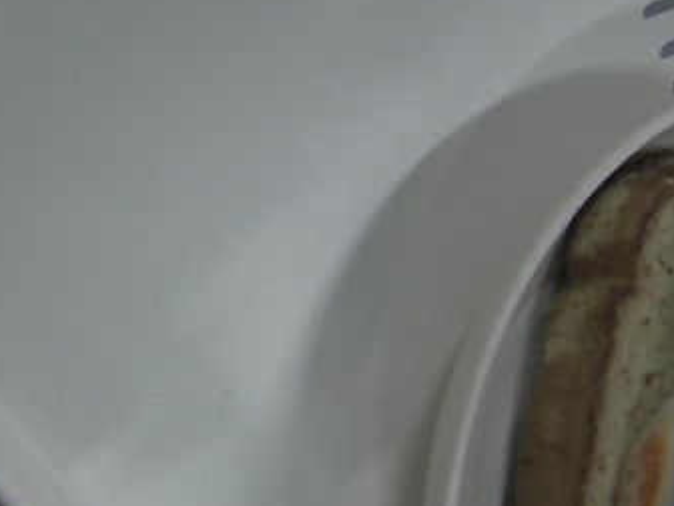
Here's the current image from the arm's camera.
[request] Would pixel (219, 103) be more than 40 cm from the camera in this shot? (yes/no)
[reply] no
[request] Pixel (664, 366) — depth, in cm? Digits only.
[reply] 19.6
[request] camera to pixel (400, 348) longer than camera to pixel (133, 199)? (yes/no)
[reply] yes
[request] Is pixel (249, 91) at less than 9 cm from the camera? (yes/no)
[reply] no
[request] What's the depth of pixel (117, 436) in this frame, in cm? Digits only.
[reply] 17.0
